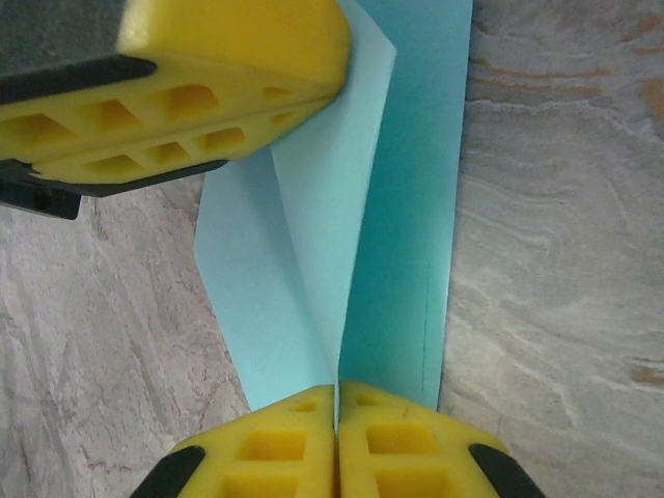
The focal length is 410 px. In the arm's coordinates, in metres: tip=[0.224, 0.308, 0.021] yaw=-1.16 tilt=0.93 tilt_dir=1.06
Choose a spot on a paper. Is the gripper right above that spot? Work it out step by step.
Paper: pixel (399, 208)
Going straight down, the gripper lands at: (355, 399)
Error right in the image ≈ 0.018 m
Error up in the image ≈ 0.043 m
Image right, in the arm's axes = (cos(yaw), sin(yaw)) = (cos(-1.16), sin(-1.16)) = (0.399, -0.917)
Image up, in the arm's axes = (-sin(yaw), cos(yaw)) = (0.917, 0.399)
Move = error right * image right + error up * image up = 0.018 * (0.399, -0.917) + 0.043 * (0.917, 0.399) = (0.047, 0.001) m
New position = tip + move = (0.224, 0.308) + (0.047, 0.001) = (0.271, 0.309) m
Distance to move = sqrt(0.047^2 + 0.001^2) = 0.047 m
Lined up (within 0.02 m)? 0.047 >= 0.02, so no
